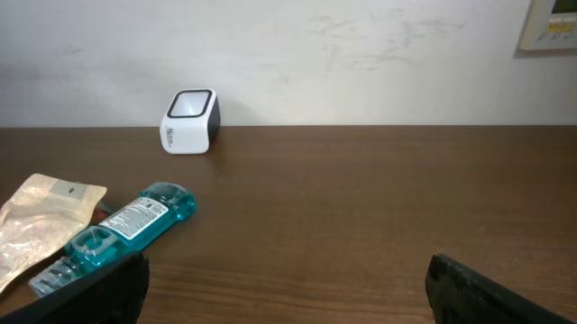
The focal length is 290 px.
You're trying to reach the blue bottle. Move left or right? left
Project the fingertip-to-blue bottle vector onto the approach axis: how long is it? Use m. Leave out the unit. 0.179
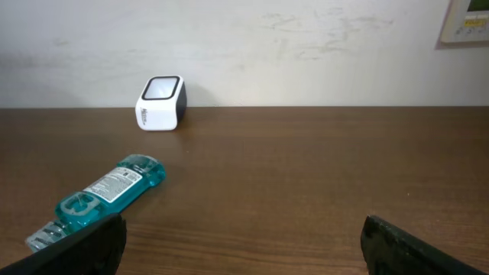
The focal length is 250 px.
You're trying to reach the white label. Move left or right? left
Project the fingertip-to-white label vector onto the approach axis: how long is it? Use m. Leave out the unit. 0.205
